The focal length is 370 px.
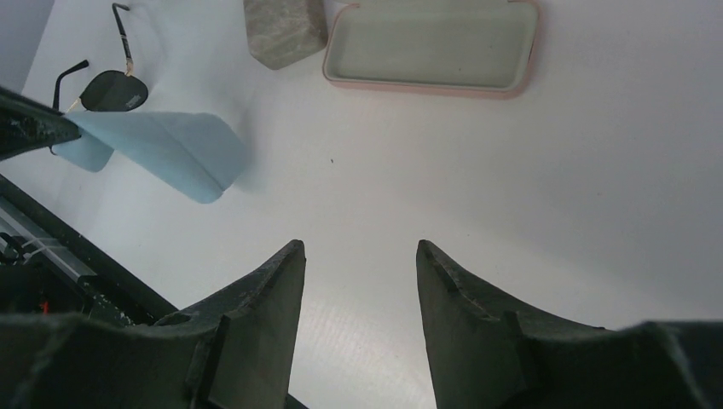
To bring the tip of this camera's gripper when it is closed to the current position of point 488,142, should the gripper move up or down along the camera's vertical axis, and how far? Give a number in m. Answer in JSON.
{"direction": "up", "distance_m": 0.061}

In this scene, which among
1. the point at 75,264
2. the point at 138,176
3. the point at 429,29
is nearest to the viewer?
the point at 429,29

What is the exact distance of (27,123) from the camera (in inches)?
8.64

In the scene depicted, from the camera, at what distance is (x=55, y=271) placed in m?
0.44

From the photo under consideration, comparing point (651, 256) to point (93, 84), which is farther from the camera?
point (93, 84)

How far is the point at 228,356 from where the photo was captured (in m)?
0.06

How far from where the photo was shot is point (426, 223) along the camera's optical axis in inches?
10.48

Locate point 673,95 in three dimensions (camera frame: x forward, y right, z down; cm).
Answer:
(21.5, 18.3, -6.5)

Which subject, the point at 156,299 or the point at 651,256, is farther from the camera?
the point at 156,299

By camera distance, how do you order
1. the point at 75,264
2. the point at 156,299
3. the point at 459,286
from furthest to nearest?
the point at 75,264 → the point at 156,299 → the point at 459,286

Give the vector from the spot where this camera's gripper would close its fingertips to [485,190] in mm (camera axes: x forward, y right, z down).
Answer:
(103, 85, -27)

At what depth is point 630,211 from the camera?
8.49 inches

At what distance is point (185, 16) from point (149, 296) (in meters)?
0.31

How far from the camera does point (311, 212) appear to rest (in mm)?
309

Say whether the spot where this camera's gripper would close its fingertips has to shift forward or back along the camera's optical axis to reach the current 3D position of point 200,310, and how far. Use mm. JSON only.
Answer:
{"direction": "back", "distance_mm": 70}

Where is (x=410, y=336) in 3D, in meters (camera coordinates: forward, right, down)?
(0.260, 0.033, 0.094)

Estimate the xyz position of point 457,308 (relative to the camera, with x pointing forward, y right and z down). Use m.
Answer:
(0.086, 0.022, 0.024)

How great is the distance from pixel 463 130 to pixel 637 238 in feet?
0.41

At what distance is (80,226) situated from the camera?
443mm

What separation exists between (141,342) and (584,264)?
0.24 m

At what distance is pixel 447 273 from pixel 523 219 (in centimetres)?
15.9

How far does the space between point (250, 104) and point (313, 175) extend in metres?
0.11

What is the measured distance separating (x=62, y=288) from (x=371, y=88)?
433 millimetres

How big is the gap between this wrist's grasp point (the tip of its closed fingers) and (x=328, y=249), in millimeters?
152

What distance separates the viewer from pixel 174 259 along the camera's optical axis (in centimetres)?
36.9

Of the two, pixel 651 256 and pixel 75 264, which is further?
pixel 75 264

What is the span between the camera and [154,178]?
1.312ft
